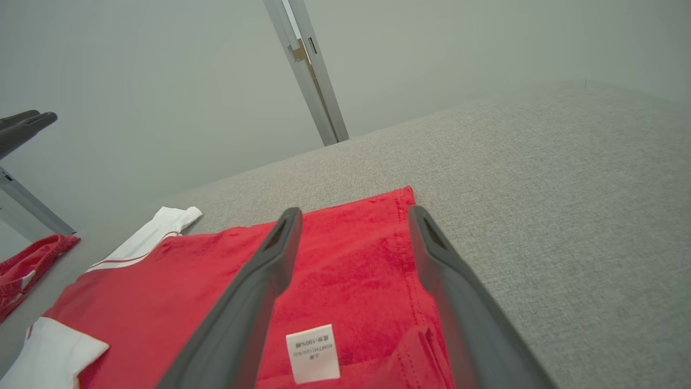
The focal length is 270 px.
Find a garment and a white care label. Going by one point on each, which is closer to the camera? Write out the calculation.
Garment: at (140, 304), depth: about 25.3 cm
White care label: at (310, 350), depth: about 15.6 cm
Compare the depths: 15.6 < 25.3
Answer: white care label
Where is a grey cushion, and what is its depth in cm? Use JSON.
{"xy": [546, 169], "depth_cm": 23.5}
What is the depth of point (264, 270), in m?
0.077
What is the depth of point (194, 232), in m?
0.339
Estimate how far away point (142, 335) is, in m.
0.224
